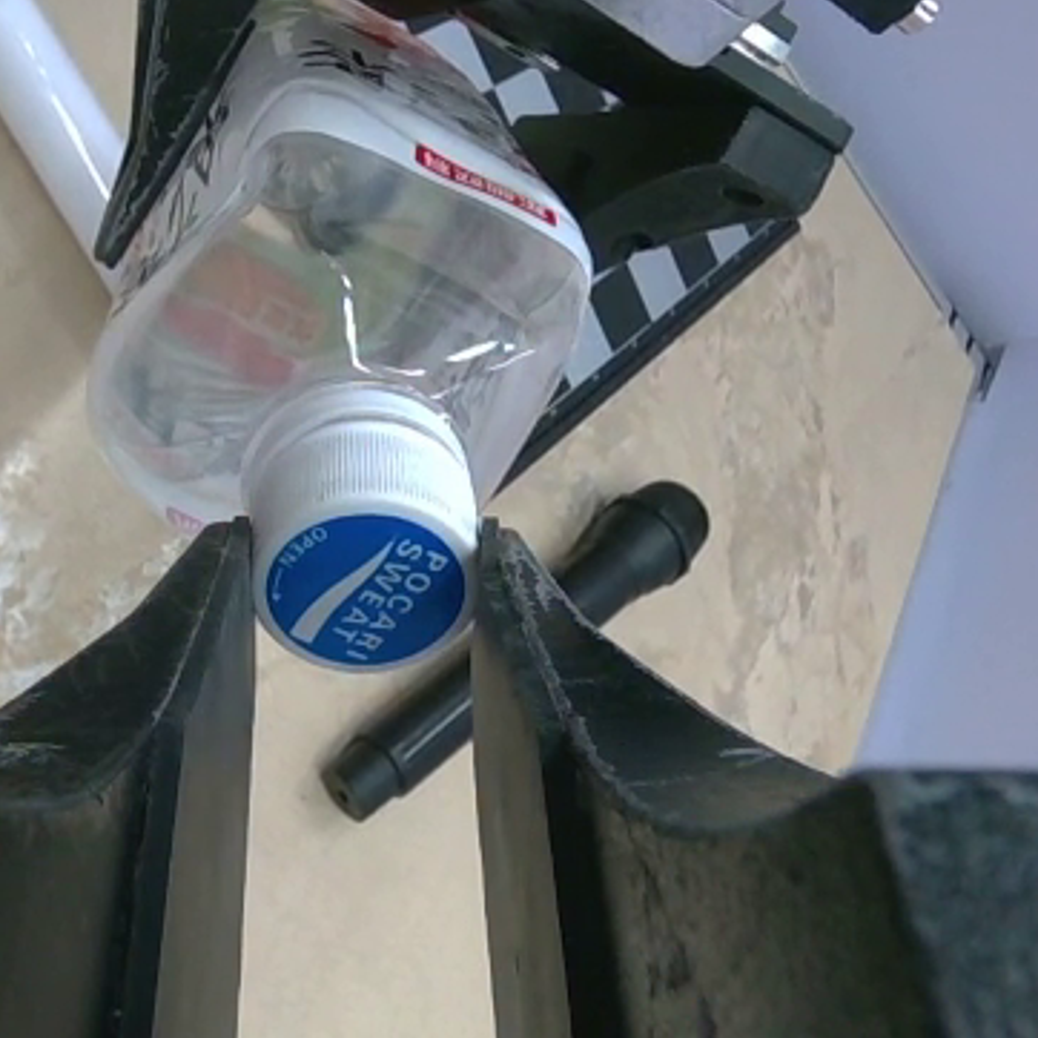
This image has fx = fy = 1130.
Prompt: If you kept only the pixel columns with index below width / 2, would the white bottle cap at [362, 508] still be visible?
A: no
B: yes
Response: B

Prompt: Which half of the photo should I crop off to remove the white bottle cap at [362, 508], left or right?
A: right
B: left
Response: B

Prompt: If the photo is cropped starting at the lower edge, would the white bottle cap at [362, 508] be removed before the labelled bottle at [336, 342]?
A: yes
B: no
Response: A

